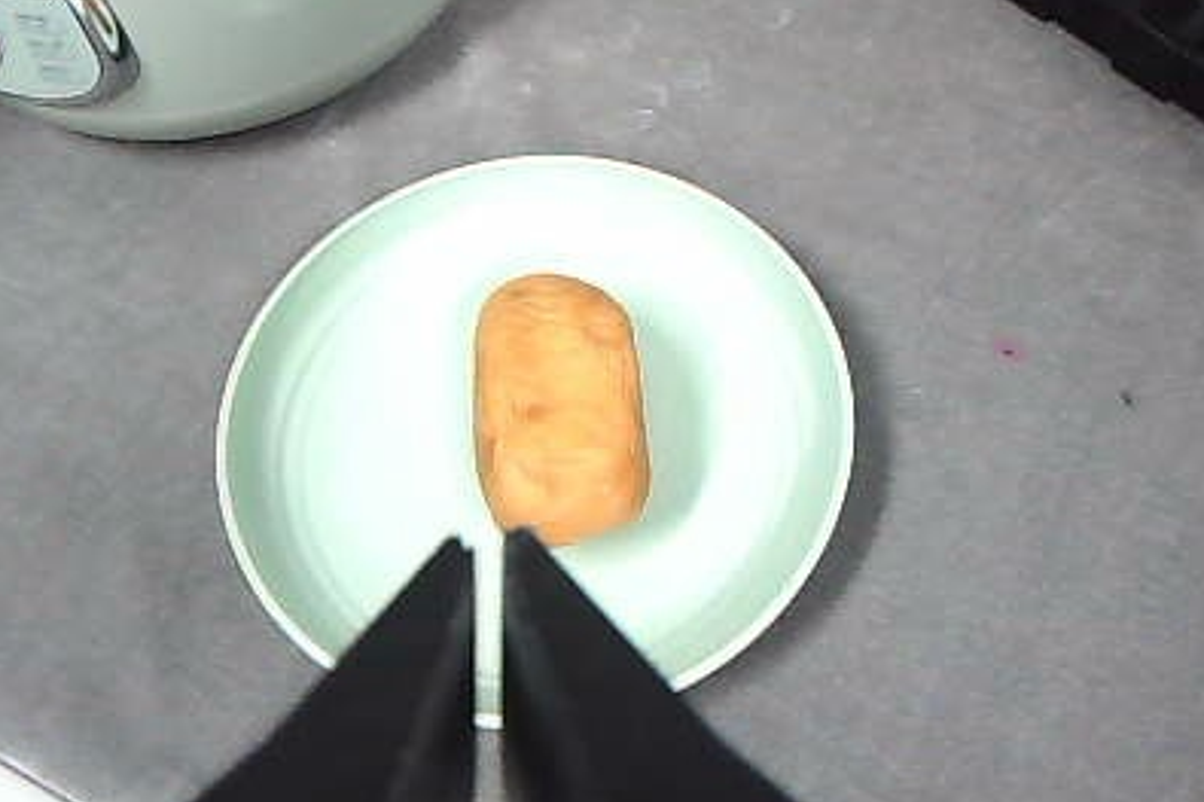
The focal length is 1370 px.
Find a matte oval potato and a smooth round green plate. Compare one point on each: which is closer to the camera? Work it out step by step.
Matte oval potato: at (562, 404), depth ≈ 39.8 cm
Smooth round green plate: at (333, 437), depth ≈ 45.5 cm
Comparison: 39.8 < 45.5
Closer: matte oval potato
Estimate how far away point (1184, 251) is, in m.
0.46
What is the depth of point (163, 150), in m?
0.55
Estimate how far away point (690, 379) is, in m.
0.45
